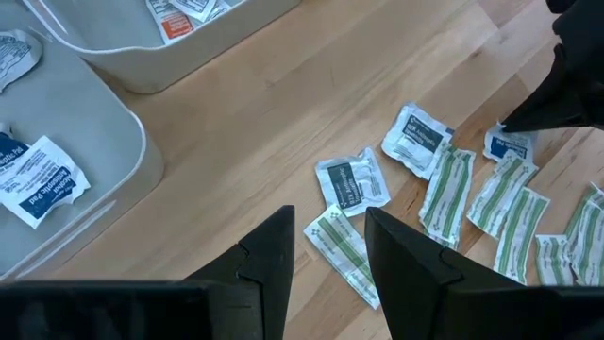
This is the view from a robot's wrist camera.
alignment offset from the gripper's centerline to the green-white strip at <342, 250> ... 0.02 meters right, 0.09 meters down
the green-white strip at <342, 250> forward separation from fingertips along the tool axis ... 0.11 meters
